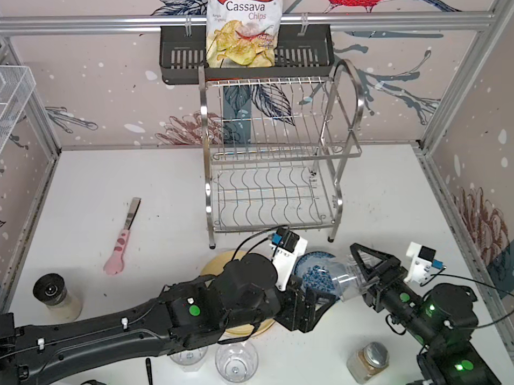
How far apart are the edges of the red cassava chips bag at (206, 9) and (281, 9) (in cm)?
16.5
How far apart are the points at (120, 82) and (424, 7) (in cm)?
80.3
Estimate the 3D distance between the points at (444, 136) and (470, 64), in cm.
24.4
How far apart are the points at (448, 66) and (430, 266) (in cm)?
63.5
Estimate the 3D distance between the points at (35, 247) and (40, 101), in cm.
42.4
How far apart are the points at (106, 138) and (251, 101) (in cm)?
47.6
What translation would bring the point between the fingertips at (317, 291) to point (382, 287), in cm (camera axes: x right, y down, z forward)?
10.7, -1.1, -1.3
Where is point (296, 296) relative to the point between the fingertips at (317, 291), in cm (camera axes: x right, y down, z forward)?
-5.5, -2.1, -9.5
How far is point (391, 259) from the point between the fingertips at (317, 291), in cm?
14.3
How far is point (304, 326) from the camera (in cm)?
59.9
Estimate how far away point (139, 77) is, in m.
1.097
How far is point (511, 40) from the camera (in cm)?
92.8
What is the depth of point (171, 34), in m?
0.938
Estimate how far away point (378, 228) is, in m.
1.071
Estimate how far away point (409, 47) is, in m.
1.035
